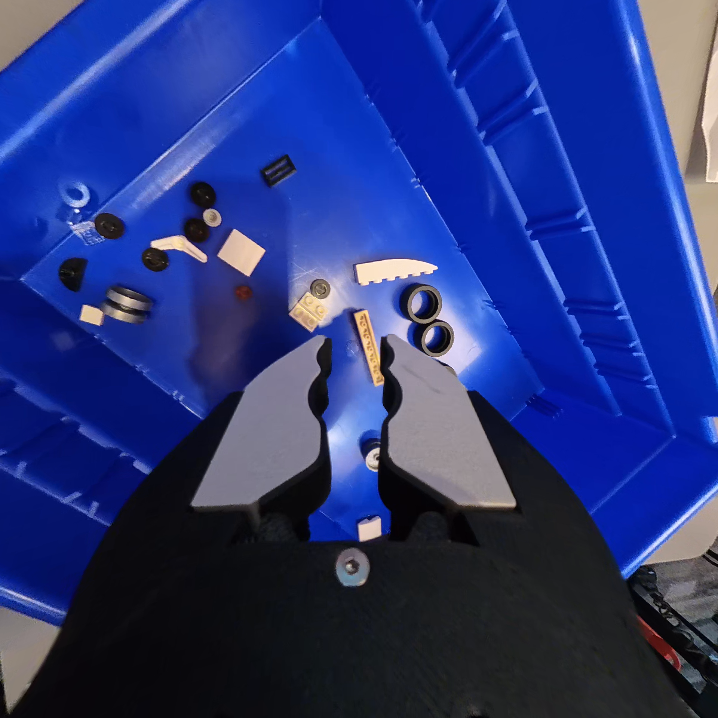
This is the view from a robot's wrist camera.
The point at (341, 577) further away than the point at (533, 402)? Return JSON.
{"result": false}
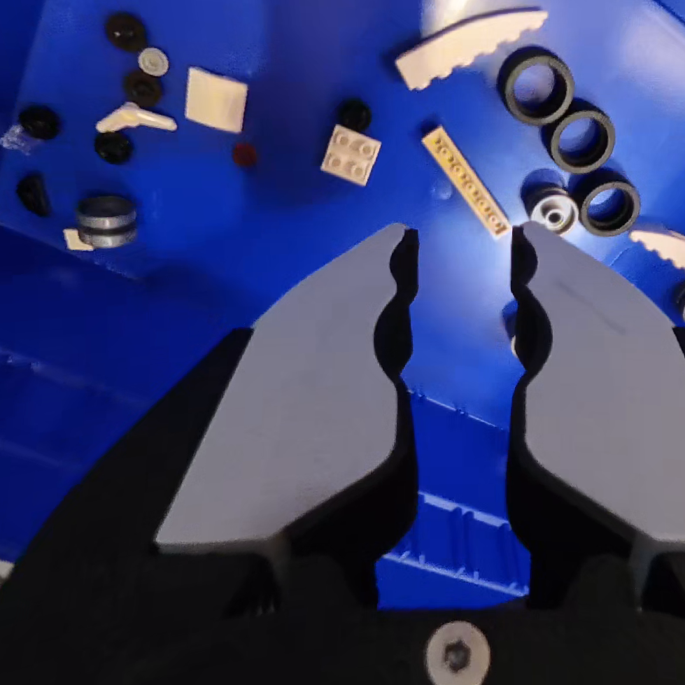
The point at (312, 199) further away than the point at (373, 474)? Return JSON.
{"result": true}
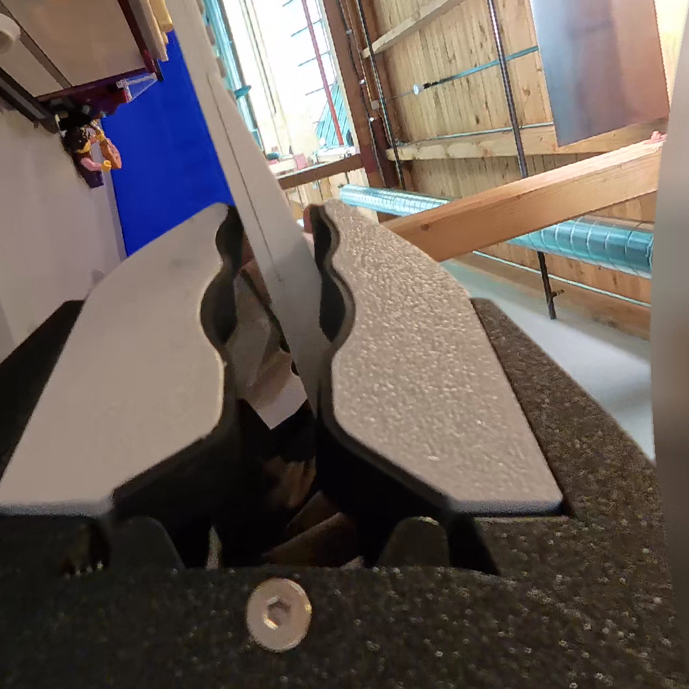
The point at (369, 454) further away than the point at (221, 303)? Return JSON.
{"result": false}
